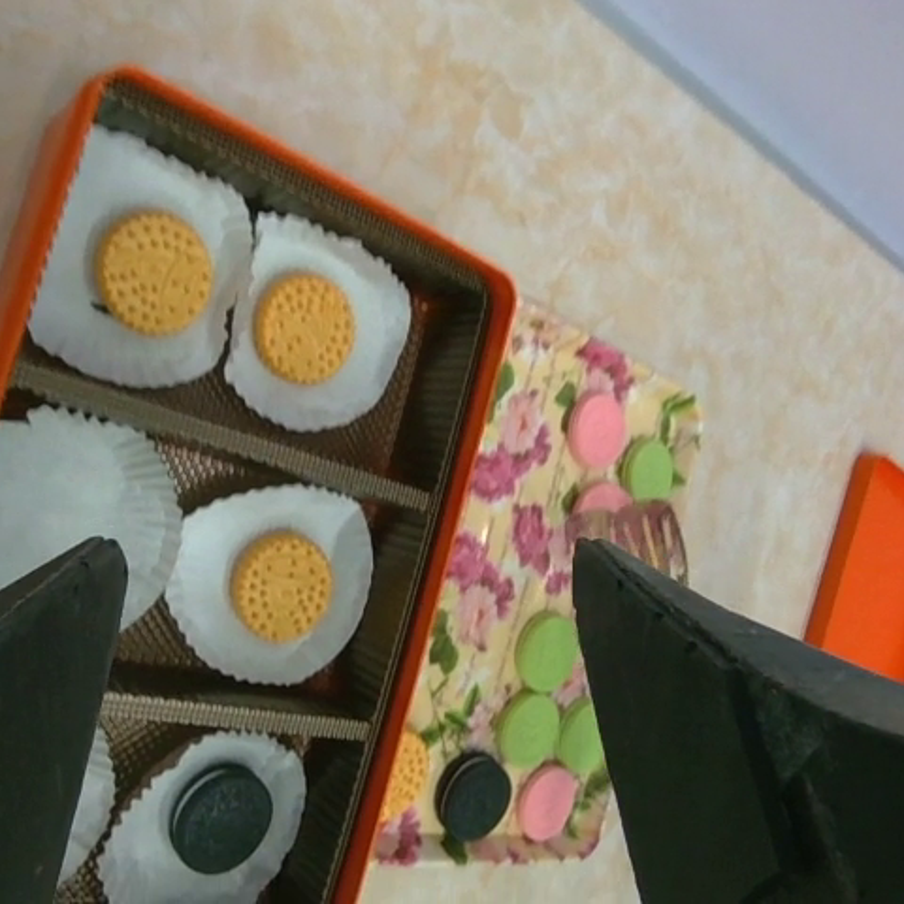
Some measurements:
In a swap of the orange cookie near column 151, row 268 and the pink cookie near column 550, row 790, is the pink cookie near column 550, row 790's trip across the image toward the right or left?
Left
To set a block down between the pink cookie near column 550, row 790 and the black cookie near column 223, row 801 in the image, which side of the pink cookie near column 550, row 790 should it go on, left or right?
Left
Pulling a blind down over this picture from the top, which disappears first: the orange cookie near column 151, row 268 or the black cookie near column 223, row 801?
The orange cookie
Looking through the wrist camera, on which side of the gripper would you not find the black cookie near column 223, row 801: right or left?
Right
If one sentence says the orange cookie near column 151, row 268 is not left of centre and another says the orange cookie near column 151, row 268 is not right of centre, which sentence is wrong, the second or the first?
The first
